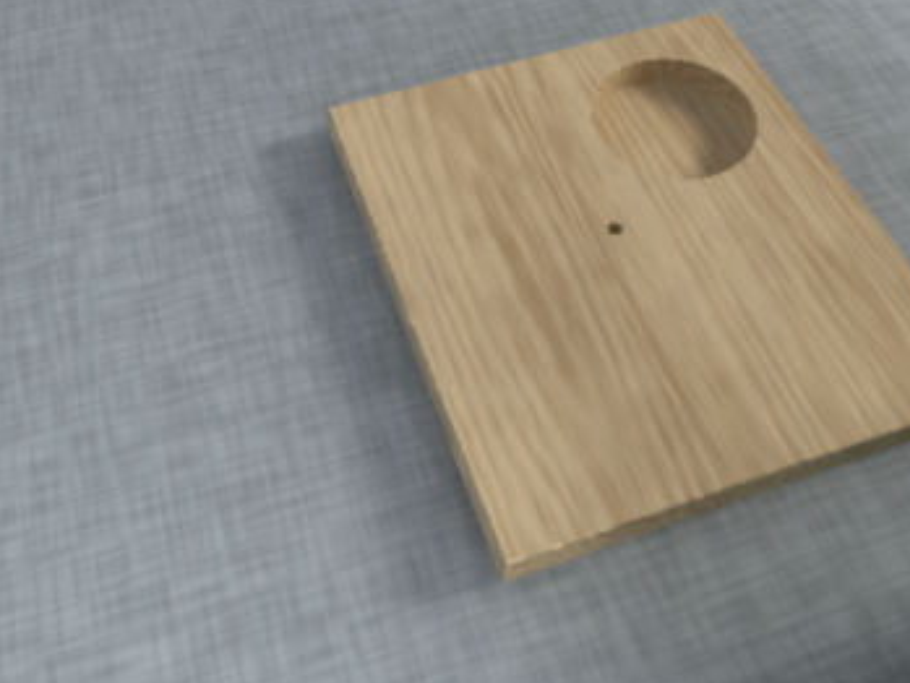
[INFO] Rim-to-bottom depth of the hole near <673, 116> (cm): 1.0 cm
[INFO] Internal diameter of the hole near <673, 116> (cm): 5.0 cm
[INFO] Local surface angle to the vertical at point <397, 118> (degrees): 90°
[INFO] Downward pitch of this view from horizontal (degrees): 59°
